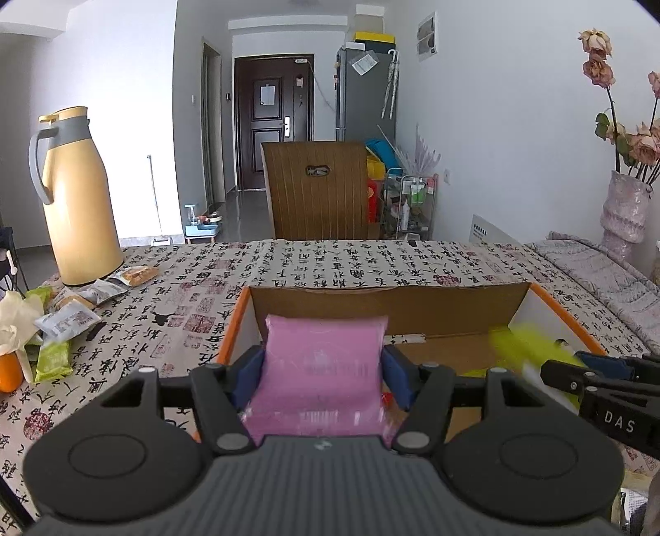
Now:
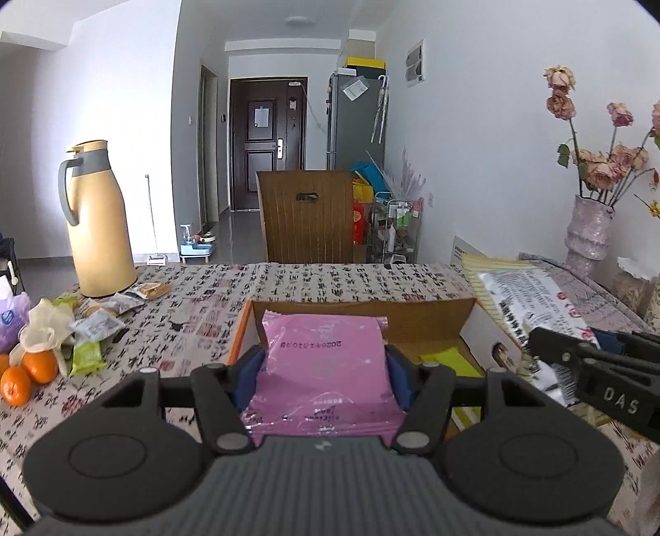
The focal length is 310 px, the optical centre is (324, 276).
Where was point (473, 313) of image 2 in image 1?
[526, 300]
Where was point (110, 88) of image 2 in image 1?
[109, 70]
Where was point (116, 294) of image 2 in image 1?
[97, 281]
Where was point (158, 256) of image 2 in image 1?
[162, 238]
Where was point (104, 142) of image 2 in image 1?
[83, 109]
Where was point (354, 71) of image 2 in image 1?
[362, 45]
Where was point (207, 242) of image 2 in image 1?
[213, 222]
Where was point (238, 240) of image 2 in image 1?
[245, 220]
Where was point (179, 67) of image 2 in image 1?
[180, 45]
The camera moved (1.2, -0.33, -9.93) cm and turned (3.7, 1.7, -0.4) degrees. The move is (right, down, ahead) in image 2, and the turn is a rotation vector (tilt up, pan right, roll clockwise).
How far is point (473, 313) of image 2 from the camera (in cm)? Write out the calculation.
In image 1: (526, 300)
Lens distortion: too large to triangulate
Depth ≈ 41.3 cm
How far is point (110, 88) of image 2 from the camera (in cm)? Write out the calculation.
In image 1: (109, 70)
Lens distortion: too large to triangulate
Depth ≈ 191.0 cm
